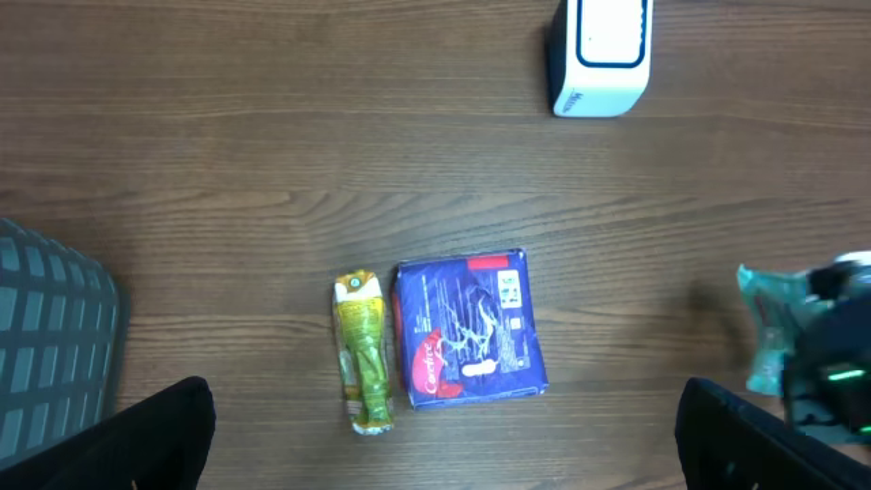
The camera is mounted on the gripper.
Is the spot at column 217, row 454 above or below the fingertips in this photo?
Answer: The spot at column 217, row 454 appears below the fingertips in the photo.
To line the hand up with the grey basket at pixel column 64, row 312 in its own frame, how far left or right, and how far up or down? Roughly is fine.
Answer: It's 27 centimetres to the left and 11 centimetres down.
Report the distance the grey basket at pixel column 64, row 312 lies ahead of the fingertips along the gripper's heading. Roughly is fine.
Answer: Estimated 19 centimetres.
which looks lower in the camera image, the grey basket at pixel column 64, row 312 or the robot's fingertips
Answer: In the camera image, the robot's fingertips appear lower than the grey basket at pixel column 64, row 312.
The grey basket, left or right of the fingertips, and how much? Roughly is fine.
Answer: Approximately 27 centimetres to the left.
